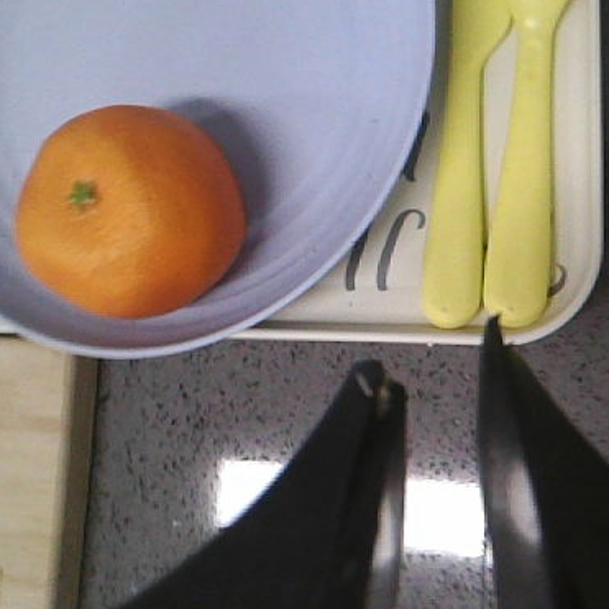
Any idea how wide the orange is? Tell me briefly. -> About 2.8 inches.
